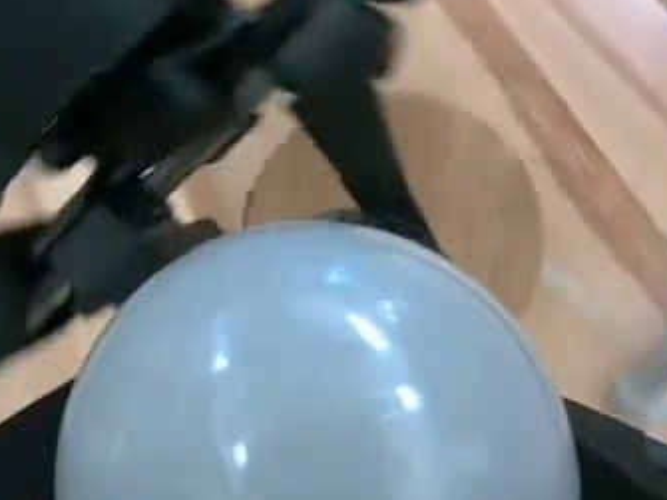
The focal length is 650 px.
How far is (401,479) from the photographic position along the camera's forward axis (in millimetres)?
65

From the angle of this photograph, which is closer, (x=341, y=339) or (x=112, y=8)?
(x=341, y=339)

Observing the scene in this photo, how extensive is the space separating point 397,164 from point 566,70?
1.009ft

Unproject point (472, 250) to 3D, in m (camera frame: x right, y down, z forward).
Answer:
(0.058, 0.000, 0.291)

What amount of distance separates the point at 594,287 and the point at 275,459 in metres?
0.34

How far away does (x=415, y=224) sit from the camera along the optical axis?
6.52 inches

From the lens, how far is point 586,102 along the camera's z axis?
417mm

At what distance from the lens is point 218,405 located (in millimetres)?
65

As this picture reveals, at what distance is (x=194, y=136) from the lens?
157mm

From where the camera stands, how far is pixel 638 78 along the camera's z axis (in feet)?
1.38

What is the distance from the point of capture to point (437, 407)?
0.07m

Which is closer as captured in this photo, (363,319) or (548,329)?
(363,319)

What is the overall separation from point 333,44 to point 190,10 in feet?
0.11

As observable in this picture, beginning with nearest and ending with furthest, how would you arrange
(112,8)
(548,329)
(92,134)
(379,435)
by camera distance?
1. (379,435)
2. (112,8)
3. (92,134)
4. (548,329)

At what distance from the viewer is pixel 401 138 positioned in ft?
0.98

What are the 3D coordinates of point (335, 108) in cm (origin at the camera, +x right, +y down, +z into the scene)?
(0.0, -3.2, 15.2)

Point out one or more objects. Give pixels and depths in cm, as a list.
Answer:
- bulb (321, 441): 6.5 cm

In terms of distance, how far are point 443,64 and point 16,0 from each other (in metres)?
0.37
